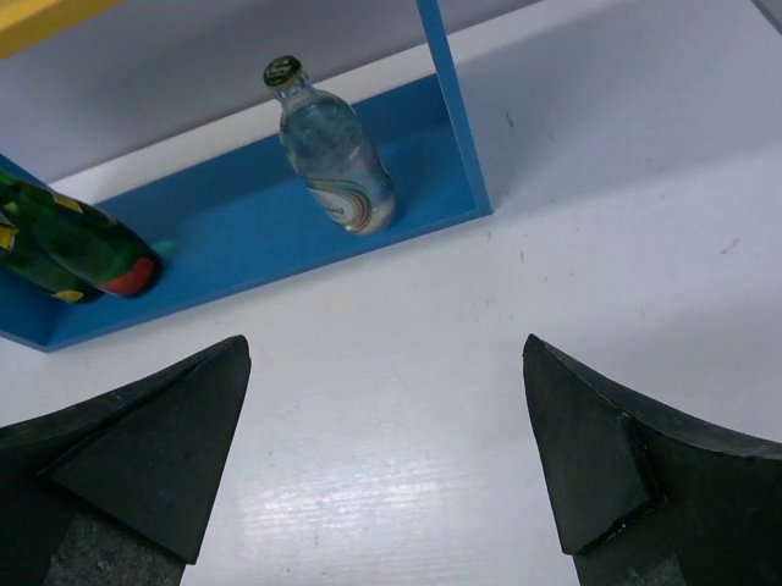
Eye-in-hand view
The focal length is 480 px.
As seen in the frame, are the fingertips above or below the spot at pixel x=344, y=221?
below
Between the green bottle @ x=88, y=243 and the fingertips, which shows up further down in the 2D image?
the fingertips
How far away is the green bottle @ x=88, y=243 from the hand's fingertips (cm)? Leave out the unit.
41.4
